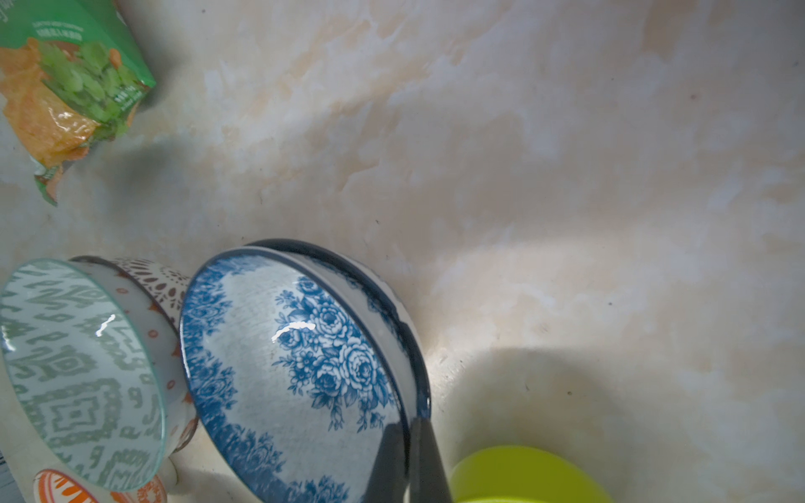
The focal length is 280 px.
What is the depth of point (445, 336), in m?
0.161
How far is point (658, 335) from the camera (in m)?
0.129
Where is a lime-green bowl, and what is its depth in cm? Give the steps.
Position in the image: (507, 474)
Opposite edges: (452, 474), (586, 474)
Apparent size = 586 − 452 = 134 px
Actual size ≈ 6.5 cm
Distance = focal length × actual size / apparent size = 280 × 6.5 / 134 = 13.6 cm
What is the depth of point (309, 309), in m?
0.147
